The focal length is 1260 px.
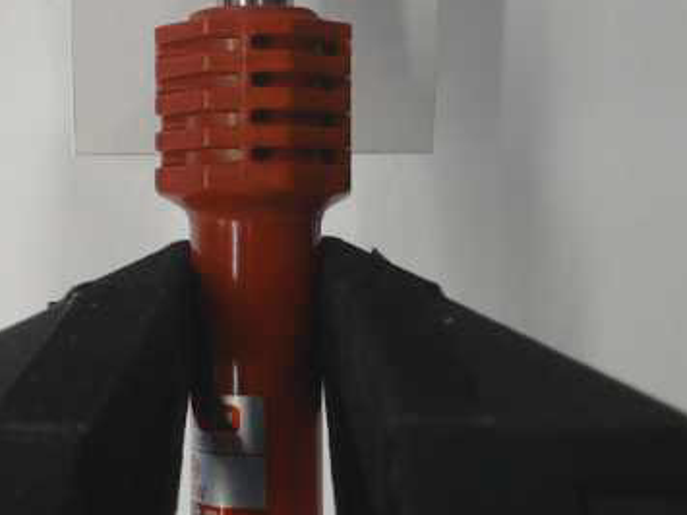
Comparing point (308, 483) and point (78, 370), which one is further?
point (308, 483)

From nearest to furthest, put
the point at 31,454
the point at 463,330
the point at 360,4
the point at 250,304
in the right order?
the point at 31,454, the point at 463,330, the point at 250,304, the point at 360,4

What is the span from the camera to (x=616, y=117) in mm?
211

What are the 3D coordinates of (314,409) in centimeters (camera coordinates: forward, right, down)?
(15.4, -0.4, 1.9)

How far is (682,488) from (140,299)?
6.1 cm

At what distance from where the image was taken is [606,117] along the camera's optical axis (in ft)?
0.693

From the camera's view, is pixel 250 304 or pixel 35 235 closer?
pixel 250 304

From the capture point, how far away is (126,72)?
18.3cm

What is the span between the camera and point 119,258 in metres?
0.210

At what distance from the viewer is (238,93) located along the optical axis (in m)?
0.145

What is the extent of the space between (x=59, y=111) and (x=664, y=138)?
0.329 feet

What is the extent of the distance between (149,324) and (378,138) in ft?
0.250

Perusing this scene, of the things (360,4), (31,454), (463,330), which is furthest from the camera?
(360,4)

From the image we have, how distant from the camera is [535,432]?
0.085m

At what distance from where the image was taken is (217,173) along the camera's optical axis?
0.145 m

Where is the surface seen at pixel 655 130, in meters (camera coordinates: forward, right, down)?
(0.213, 0.052, -0.021)

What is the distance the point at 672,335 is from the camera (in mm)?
221

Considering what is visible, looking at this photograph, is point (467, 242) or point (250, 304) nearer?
point (250, 304)

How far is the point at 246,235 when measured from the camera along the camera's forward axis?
0.149 m

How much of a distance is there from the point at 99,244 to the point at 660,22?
9.9 centimetres

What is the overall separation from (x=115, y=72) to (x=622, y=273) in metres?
0.093

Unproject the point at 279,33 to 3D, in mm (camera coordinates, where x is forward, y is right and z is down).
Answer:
(146, -7, -26)
